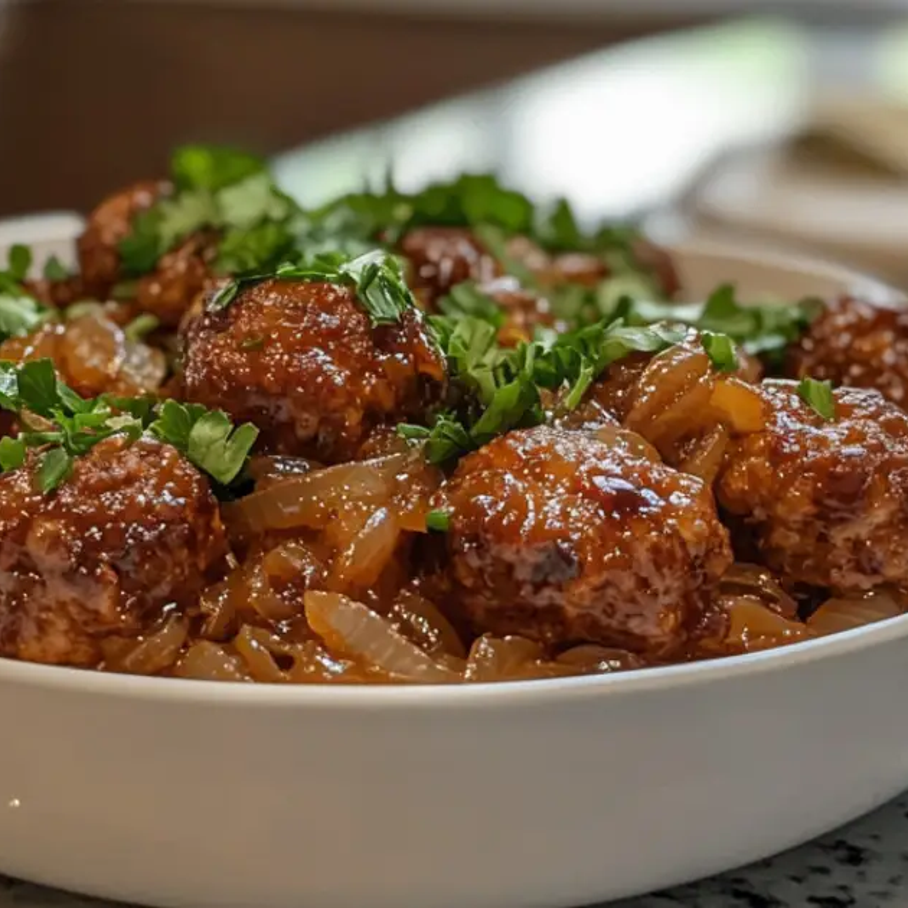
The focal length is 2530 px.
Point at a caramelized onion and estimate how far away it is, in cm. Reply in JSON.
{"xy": [369, 639], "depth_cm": 41.7}
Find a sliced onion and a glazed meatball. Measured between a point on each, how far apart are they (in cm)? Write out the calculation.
Sliced onion: at (312, 496), depth ≈ 43.9 cm
Glazed meatball: at (580, 542), depth ≈ 40.2 cm
Difference across the image ≈ 4.3 cm
Depth difference = 43.9 - 40.2 = 3.7 cm
Total distance = √(difference across the image² + depth difference²) = √(4.3² + 3.7²) = 5.7 cm
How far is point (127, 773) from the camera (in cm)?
37.8
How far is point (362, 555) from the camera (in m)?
0.430
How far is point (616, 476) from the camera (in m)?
0.416
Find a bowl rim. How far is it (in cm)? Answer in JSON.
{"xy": [290, 698], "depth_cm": 36.8}
